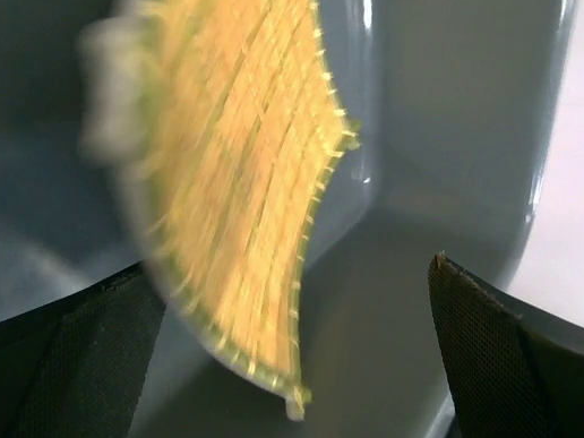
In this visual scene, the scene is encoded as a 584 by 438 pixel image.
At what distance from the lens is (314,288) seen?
336mm

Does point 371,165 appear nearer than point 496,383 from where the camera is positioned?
No

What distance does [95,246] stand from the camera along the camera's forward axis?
0.711 feet

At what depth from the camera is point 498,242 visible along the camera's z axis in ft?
1.175

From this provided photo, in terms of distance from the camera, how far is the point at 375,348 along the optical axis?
0.289 metres

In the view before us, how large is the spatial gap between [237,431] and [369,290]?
13.6 centimetres

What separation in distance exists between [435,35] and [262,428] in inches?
11.39

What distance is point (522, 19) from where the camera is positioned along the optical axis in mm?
285

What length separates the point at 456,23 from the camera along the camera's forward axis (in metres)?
0.308

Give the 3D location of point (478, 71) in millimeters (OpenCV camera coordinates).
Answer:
(137, -108, 316)

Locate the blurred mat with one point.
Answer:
(237, 160)

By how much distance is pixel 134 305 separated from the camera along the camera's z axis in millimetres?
121

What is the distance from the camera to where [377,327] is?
303 millimetres

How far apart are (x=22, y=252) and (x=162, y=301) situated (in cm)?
8.8

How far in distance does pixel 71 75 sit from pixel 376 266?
0.248 meters

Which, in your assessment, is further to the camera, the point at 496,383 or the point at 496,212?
the point at 496,212

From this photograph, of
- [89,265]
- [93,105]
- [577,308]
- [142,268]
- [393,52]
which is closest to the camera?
[142,268]

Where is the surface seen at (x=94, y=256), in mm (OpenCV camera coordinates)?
(-95, 18, 218)
